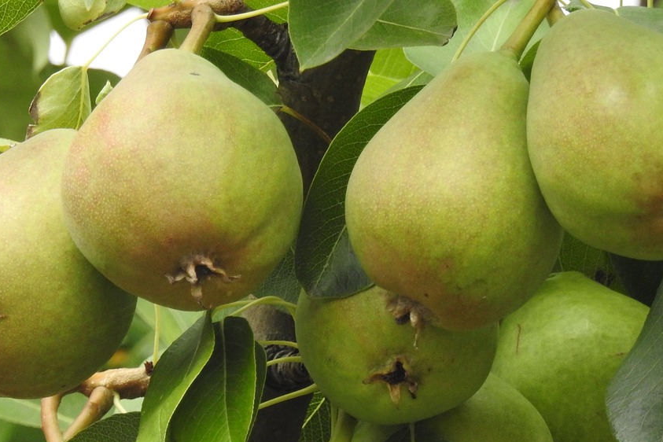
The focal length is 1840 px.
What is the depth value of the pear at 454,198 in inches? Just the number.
19.2

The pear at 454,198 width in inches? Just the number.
2.1

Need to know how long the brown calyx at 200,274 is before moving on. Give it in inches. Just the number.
0.8

